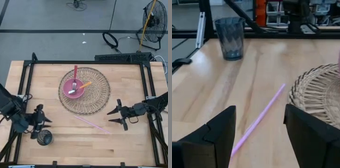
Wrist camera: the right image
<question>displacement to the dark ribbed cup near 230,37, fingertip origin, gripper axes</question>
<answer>5.2 centimetres to the left / 3.0 centimetres up / 35.9 centimetres forward</answer>
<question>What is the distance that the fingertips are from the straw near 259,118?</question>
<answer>~17.0 centimetres</answer>
